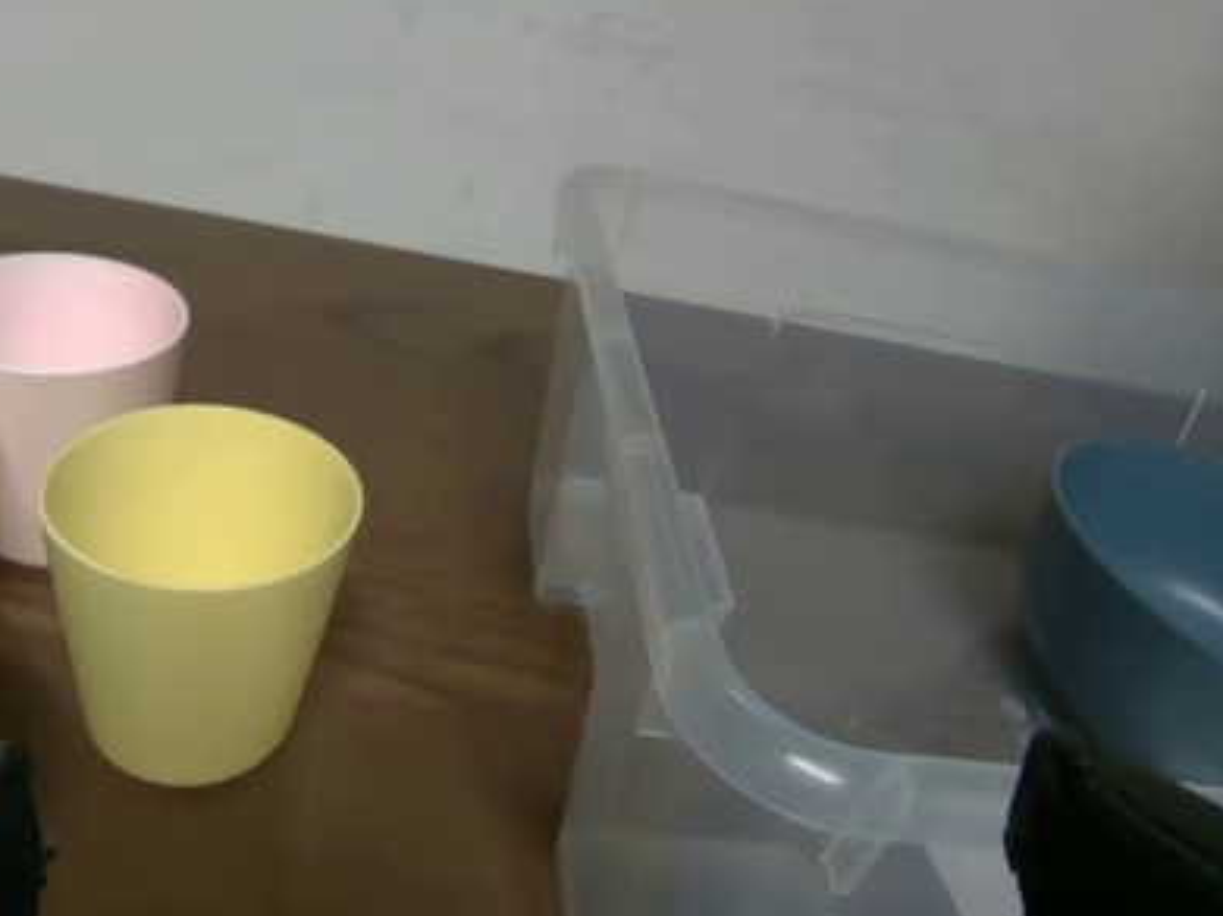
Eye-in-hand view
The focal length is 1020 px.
Input: depth from camera for the blue bowl located at [1177, 569]
A: 67.9 inches
B: 16.3 inches
C: 8.0 inches
D: 33.3 inches
Output: B: 16.3 inches
Input: how wide the yellow cup located at [202, 503] is?
A: 2.8 inches
B: 1.3 inches
Output: A: 2.8 inches
Input: If I'm looking through this camera, how far away is the yellow cup located at [202, 503]?
A: 5.7 inches
B: 11.5 inches
Output: B: 11.5 inches
